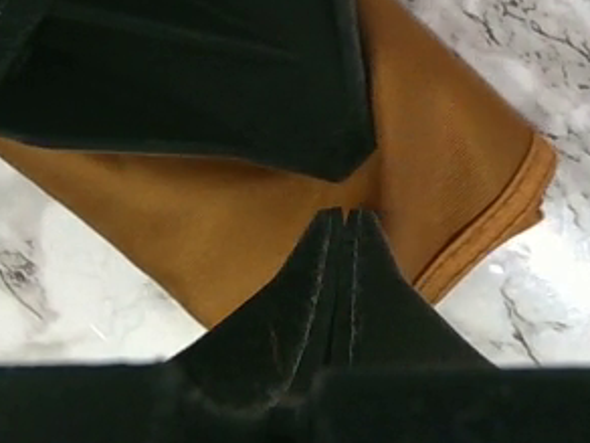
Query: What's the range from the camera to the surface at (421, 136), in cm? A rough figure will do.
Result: ~16 centimeters
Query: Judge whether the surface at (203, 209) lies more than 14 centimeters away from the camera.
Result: yes
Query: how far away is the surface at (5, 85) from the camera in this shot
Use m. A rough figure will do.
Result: ~0.11 meters
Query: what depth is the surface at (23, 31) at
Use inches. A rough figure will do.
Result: ~4 inches
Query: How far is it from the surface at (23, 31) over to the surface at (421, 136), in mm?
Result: ~84 millimeters
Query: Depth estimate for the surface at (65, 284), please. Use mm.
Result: ~213 millimeters
